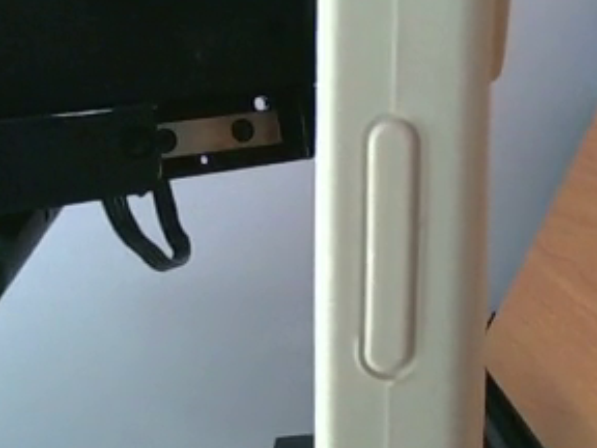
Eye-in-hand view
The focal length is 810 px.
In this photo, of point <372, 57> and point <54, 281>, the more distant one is point <54, 281>.
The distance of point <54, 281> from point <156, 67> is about 21.5 in.
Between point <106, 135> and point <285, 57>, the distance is 1.8 in.
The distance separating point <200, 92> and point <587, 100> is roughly 21.9 in.
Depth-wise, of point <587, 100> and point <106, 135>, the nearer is point <106, 135>.
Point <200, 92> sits 7.7 in from the camera.
